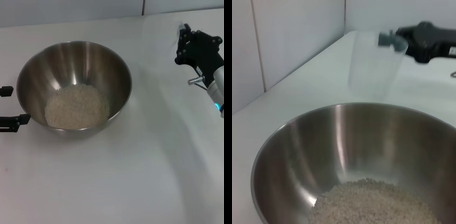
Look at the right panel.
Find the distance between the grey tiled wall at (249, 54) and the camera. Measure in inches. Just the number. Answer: 20.2
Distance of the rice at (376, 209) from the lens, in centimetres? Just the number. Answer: 34.9
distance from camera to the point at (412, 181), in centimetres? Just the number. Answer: 36.6
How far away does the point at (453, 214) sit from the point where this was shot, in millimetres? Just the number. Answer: 318
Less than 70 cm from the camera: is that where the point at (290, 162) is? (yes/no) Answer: yes
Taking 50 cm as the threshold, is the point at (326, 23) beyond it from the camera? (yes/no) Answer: yes
